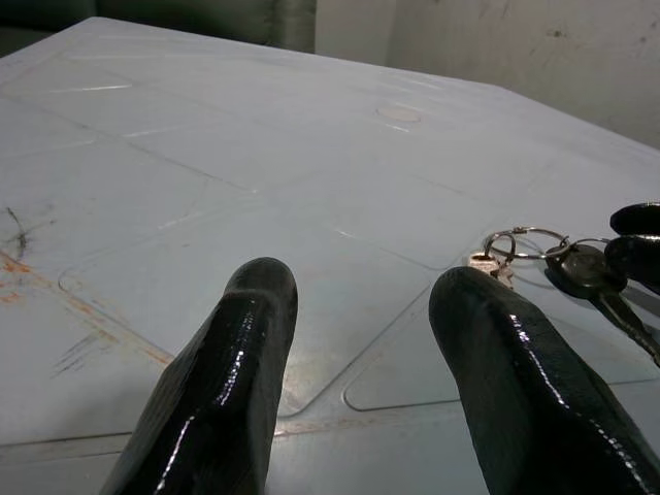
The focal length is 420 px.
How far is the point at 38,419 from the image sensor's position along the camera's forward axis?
110mm

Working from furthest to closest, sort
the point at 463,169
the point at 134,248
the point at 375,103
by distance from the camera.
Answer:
the point at 375,103 → the point at 463,169 → the point at 134,248

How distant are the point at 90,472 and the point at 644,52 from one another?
1048 mm

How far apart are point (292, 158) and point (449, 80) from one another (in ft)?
2.028

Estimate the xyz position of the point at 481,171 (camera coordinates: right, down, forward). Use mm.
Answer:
(123, -63, 350)

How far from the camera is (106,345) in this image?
134 mm

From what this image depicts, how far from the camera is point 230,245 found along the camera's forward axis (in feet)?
0.635

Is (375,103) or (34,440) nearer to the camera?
(34,440)

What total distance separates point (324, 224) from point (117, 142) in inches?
6.06

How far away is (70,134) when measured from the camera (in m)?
0.270

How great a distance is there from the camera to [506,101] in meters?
0.753

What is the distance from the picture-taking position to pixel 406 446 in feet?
0.399

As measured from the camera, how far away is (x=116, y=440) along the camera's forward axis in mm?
110

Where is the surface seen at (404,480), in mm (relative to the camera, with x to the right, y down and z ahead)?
(19, 63, 112)

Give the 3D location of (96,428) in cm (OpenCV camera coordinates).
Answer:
(-6.3, 4.9, 11.1)

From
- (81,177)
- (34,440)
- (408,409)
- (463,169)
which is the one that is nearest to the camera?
(34,440)

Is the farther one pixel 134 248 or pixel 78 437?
pixel 134 248

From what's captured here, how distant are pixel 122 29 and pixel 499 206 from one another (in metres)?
0.639

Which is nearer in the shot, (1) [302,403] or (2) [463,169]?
(1) [302,403]

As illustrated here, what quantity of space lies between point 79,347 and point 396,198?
19.5 centimetres

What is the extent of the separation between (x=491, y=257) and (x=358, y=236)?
0.071 metres

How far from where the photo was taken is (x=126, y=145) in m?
0.270

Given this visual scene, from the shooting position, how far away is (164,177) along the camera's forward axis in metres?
0.240
